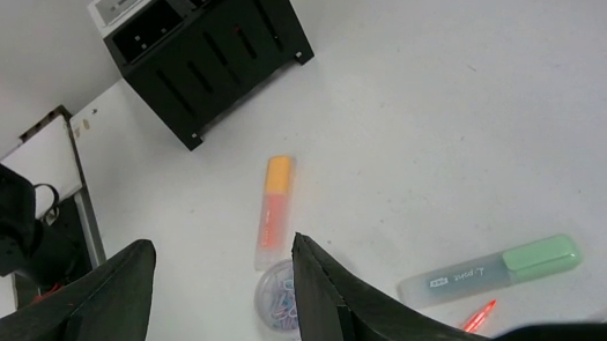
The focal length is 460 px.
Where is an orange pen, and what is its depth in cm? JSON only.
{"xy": [276, 193], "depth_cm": 43.9}
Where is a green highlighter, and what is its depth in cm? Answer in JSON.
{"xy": [546, 257], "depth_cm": 30.5}
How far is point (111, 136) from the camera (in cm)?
64.7
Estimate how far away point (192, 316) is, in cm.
42.7
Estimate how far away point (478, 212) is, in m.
0.35
